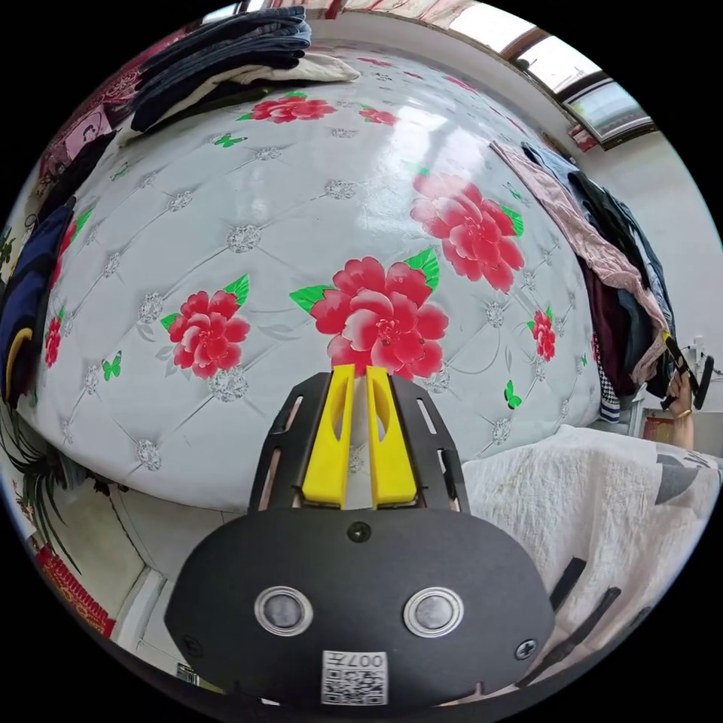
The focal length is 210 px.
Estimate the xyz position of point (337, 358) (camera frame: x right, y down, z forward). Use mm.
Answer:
(-19, -6, 146)

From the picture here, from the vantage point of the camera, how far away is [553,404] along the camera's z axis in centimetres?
18.9

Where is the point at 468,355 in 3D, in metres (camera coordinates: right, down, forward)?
(0.084, -0.010, 0.160)

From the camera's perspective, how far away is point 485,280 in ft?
0.599

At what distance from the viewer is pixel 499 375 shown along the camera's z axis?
0.170m

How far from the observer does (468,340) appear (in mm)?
163

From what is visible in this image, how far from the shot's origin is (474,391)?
0.160 m

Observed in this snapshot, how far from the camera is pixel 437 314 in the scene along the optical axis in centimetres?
16.3

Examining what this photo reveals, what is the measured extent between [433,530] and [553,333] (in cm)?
28.0

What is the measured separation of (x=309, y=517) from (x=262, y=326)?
0.124 m

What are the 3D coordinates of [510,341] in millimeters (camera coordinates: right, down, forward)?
(143, -25, 178)

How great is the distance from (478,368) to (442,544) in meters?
0.147

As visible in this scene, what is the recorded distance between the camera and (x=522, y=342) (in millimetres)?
184

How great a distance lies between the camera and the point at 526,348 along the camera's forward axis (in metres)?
0.185

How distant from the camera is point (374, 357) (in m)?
0.150
